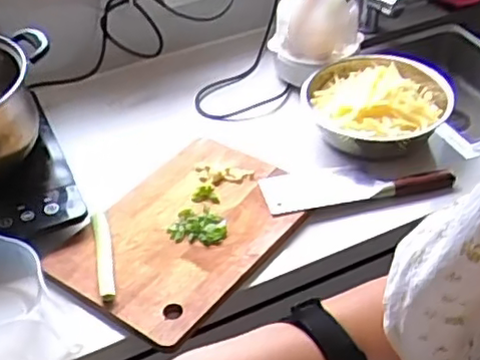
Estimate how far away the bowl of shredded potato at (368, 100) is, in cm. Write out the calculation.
Edges: (301, 104), (454, 104)
Actual span parallel to the image plane: about 24.6 cm
Span in the image = 454 - 301 = 153 px
Focal length: about 640 px
Distance from the camera = focal length * actual span / span in the image = 640 * 24.6 / 153 = 102.9 cm
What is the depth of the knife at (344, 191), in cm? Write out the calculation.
Edges: (264, 200), (451, 172)
Actual span parallel to the image plane: about 28.1 cm
Span in the image = sqrt((451 - 264)^2 + (200 - 172)^2) = 189 px
Distance from the camera = focal length * actual span / span in the image = 640 * 28.1 / 189 = 95.2 cm
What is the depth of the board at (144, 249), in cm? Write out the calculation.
Edges: (101, 313), (264, 160)
Actual span parallel to the image plane: about 31.4 cm
Span in the image = sqrt((264 - 101)^2 + (313 - 160)^2) = 224 px
Distance from the camera = focal length * actual span / span in the image = 640 * 31.4 / 224 = 89.7 cm
